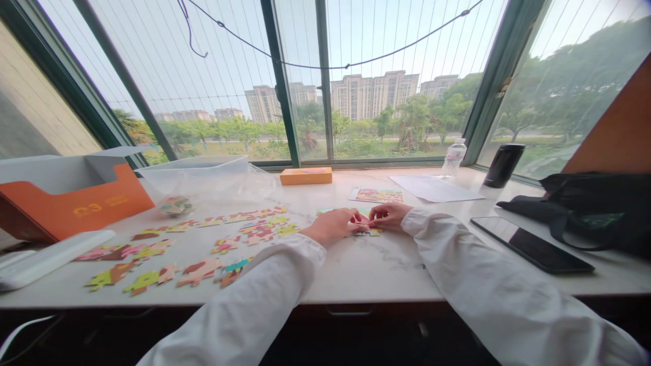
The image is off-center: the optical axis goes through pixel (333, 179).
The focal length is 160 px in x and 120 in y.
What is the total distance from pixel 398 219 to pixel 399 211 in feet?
0.078

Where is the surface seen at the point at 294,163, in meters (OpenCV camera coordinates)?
(-0.213, -0.116, 0.876)

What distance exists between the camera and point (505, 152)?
1.880 feet

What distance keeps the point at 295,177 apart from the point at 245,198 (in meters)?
0.215

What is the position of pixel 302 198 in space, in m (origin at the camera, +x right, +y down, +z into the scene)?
(-0.111, 0.087, 0.571)

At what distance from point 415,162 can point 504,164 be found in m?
0.396

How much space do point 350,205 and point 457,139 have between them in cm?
59.9

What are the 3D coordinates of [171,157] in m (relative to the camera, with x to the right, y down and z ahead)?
(-0.935, -0.172, 0.927)

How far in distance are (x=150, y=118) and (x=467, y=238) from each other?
1335 millimetres

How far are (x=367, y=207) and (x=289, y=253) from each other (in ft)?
0.954

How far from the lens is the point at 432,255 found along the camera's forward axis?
0.904ft

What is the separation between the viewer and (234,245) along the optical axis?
0.350 meters

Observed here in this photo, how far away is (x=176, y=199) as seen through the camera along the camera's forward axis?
0.495 m

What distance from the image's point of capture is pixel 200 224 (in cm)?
44.2

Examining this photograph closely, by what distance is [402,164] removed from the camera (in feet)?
3.073

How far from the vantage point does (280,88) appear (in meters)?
0.686

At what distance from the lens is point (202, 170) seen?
1.885ft

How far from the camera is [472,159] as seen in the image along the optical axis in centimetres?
90.1
